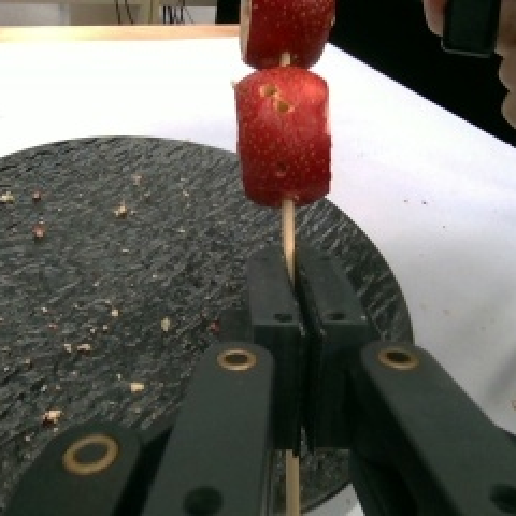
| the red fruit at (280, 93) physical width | 1.8 centimetres |
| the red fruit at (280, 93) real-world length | 2.6 centimetres |
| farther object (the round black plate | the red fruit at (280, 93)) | the round black plate |
